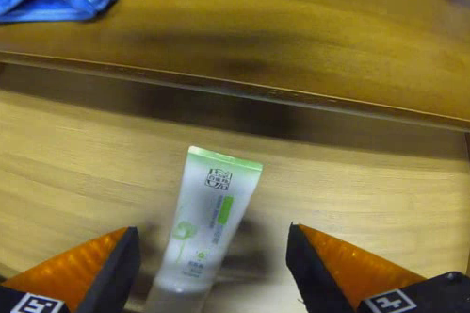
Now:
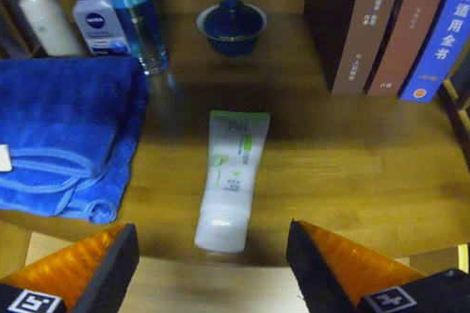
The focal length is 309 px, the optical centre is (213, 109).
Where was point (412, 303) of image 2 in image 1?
on the gripper
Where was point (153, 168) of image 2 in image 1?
out of view
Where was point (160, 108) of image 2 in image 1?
out of view
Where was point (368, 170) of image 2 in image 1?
[454, 21]
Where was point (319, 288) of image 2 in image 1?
on the gripper
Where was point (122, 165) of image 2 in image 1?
out of view
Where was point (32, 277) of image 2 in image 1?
on the gripper
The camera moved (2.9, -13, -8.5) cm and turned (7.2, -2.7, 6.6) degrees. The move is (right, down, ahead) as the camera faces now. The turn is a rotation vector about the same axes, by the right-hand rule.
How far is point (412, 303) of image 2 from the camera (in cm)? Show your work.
Same point in image 1: it moves with the camera, so can't triangulate
Depth by eye ≈ 5.4 cm
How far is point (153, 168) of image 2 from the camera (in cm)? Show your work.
Same point in image 1: out of view, so can't triangulate
Depth by eye ≈ 26.8 cm
